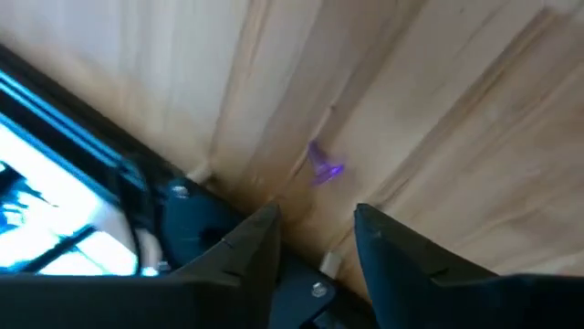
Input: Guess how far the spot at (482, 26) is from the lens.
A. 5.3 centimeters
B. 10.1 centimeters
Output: B. 10.1 centimeters
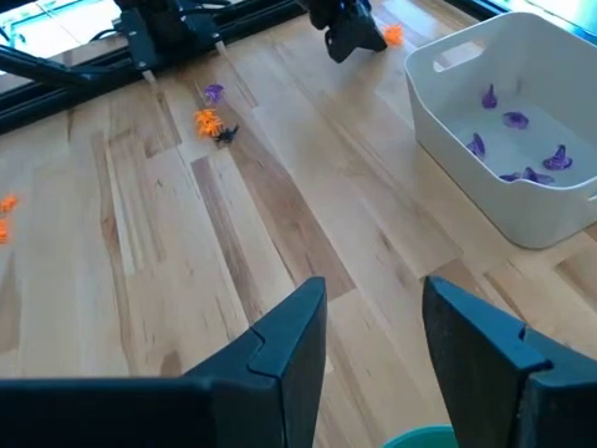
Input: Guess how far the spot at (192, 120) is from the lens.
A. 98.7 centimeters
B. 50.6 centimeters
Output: B. 50.6 centimeters
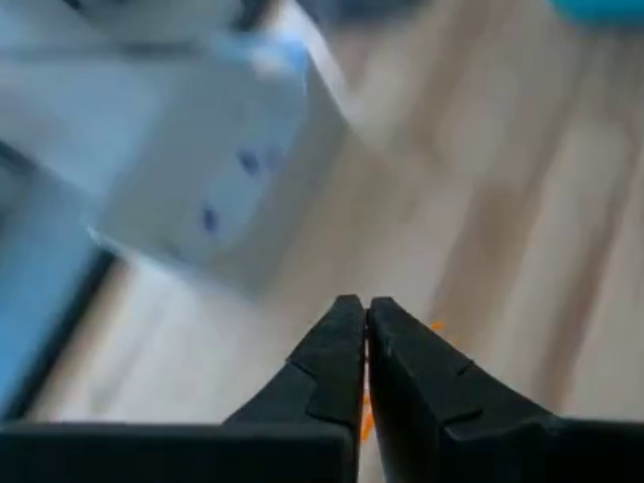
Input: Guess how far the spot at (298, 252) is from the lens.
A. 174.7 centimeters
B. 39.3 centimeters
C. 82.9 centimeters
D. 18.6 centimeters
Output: B. 39.3 centimeters
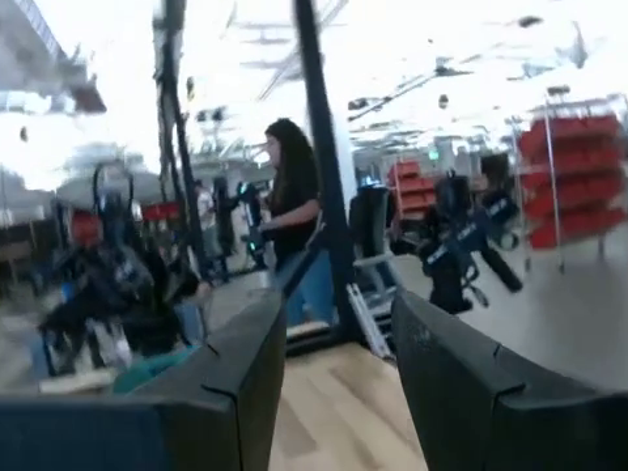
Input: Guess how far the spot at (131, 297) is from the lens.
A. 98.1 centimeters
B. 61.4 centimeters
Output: B. 61.4 centimeters
